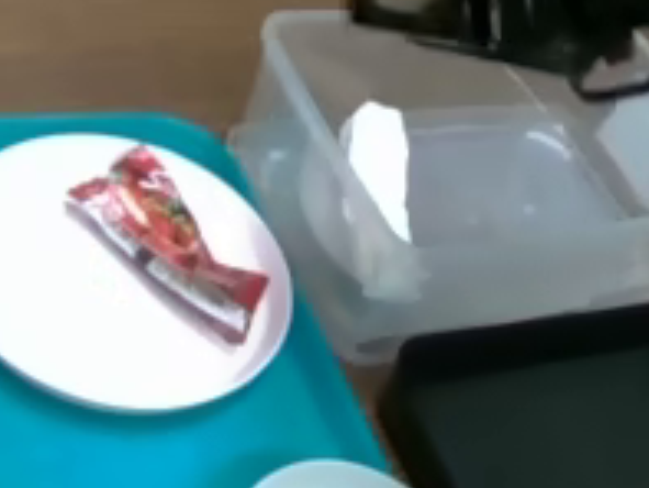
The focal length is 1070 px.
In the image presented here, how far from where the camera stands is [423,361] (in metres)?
0.610

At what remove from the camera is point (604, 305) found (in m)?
0.731

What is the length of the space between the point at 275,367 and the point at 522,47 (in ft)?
0.814

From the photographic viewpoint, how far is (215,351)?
585 mm

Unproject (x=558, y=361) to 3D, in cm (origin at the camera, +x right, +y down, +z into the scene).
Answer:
(15.2, 7.6, 68.2)

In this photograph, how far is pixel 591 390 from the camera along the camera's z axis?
0.676m

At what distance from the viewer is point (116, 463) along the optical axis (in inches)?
20.71

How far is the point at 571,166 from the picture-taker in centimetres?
82.2

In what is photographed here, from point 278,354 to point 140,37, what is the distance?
0.263 m

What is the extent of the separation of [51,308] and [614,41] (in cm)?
31.1

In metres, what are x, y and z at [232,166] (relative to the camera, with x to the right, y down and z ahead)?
(-0.055, -0.046, 0.675)

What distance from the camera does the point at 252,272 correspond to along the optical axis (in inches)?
24.69

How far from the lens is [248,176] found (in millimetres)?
674

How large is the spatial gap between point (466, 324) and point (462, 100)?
202 millimetres

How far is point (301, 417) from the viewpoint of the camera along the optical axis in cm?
58.3

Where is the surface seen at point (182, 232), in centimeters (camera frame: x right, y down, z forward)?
(-7.8, -0.5, 61.4)

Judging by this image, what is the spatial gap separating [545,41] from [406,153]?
29.4 cm
